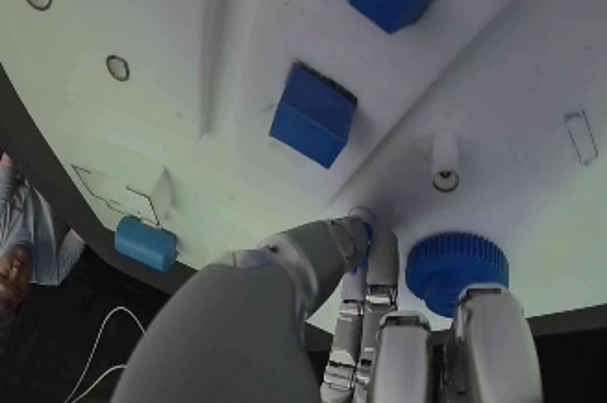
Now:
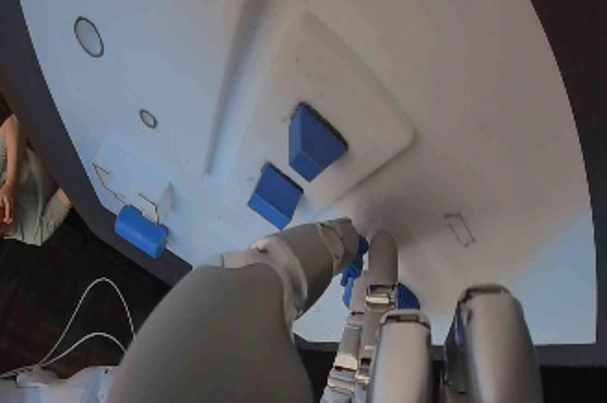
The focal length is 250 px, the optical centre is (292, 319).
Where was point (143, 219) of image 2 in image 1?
[143, 226]
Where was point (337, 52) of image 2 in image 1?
out of view
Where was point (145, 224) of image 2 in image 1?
[146, 233]
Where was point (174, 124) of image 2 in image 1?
[152, 59]
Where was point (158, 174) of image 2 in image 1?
[148, 159]
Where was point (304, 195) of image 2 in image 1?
[357, 109]
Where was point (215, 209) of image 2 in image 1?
[225, 188]
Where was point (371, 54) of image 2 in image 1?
out of view
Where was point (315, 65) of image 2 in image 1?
out of view
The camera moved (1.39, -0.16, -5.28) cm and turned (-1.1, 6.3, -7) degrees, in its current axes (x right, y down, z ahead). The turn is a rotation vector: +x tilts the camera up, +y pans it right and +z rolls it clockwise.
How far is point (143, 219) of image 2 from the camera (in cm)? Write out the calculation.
In image 1: (143, 226)
Lens distortion: too large to triangulate
Depth by eye ~ 24.9 cm
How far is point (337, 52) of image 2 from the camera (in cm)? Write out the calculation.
In image 1: out of view, so can't triangulate
Depth by eye ~ 6.2 cm
